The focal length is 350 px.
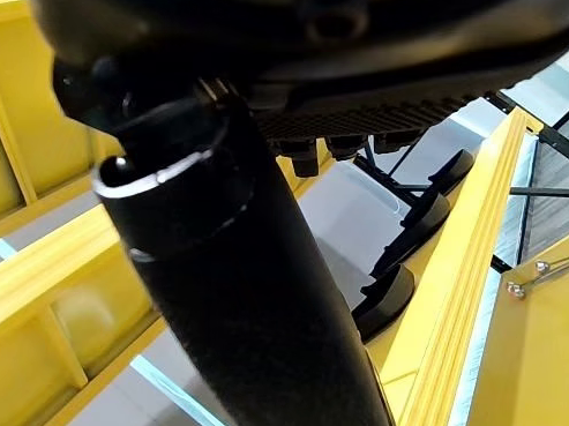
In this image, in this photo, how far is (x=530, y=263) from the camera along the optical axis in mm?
1002

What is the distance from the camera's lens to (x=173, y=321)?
0.06 m

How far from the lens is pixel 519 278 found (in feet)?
3.27

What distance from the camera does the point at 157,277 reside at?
0.200 feet

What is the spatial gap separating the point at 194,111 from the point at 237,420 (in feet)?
0.20

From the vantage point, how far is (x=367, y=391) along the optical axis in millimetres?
79

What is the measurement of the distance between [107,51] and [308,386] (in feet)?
0.22

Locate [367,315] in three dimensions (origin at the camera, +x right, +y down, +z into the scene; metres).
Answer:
(0.142, 0.174, 0.585)

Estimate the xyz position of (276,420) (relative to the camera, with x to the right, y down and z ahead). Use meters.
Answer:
(-0.002, 0.042, 0.069)

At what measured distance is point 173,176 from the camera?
2.19 inches

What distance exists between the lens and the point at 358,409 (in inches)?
3.01

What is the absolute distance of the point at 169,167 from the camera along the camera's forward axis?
0.06 metres

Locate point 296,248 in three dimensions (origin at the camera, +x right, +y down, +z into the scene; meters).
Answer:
(0.002, 0.006, 0.065)

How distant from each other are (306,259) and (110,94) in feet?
0.14

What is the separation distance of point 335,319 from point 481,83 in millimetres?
51

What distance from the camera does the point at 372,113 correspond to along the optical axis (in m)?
0.07

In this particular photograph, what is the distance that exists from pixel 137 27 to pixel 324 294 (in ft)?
0.18
